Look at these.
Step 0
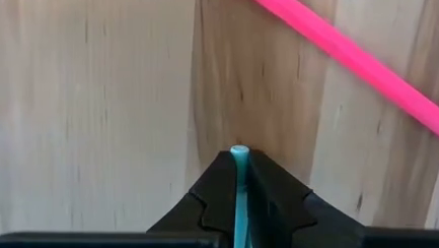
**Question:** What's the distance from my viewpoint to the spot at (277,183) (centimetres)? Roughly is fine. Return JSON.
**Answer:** {"estimate_cm": 8}

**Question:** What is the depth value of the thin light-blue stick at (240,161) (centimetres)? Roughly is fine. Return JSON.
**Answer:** {"estimate_cm": 10}

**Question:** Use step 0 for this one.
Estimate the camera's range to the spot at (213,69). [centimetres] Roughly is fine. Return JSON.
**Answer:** {"estimate_cm": 11}

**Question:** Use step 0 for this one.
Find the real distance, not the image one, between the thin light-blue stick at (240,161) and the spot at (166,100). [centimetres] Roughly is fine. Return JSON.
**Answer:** {"estimate_cm": 3}

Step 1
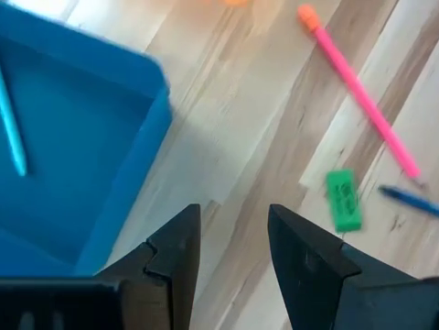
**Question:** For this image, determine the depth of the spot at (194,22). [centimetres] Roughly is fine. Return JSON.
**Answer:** {"estimate_cm": 27}

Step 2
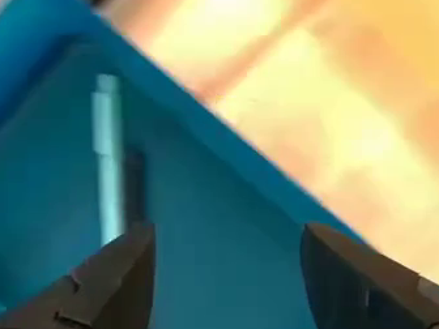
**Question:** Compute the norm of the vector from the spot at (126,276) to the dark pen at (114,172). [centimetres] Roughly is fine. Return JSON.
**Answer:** {"estimate_cm": 19}

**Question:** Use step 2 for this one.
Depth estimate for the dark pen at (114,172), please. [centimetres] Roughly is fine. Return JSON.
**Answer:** {"estimate_cm": 26}

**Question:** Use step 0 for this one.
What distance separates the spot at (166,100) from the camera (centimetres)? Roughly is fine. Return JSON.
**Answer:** {"estimate_cm": 11}

